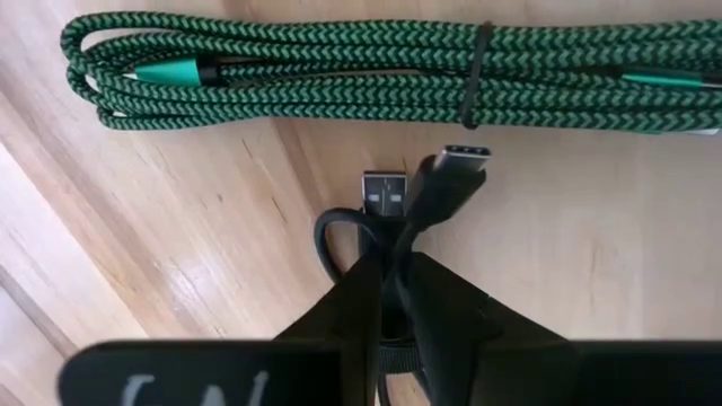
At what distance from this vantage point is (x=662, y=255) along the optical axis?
102mm

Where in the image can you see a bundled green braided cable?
(339,68)

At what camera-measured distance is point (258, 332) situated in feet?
0.452

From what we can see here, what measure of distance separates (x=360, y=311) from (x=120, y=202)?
0.315 ft

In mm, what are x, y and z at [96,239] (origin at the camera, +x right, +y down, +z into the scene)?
(-94, 12, 128)

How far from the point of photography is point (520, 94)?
78 mm

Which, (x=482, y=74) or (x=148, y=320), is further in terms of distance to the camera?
(x=148, y=320)

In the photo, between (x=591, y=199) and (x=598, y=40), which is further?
(x=591, y=199)

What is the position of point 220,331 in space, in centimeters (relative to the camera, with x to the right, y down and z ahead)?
(-5.5, 4.8, 14.0)

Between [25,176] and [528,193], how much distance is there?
0.158 metres

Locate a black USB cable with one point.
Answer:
(420, 197)

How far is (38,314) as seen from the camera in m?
0.150

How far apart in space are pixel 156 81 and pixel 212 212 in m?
0.042

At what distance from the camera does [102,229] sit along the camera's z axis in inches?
4.92

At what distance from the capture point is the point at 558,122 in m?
0.080

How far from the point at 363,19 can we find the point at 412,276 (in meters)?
0.065

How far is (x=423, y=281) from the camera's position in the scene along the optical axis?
0.279 feet

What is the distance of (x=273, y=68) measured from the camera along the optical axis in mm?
89
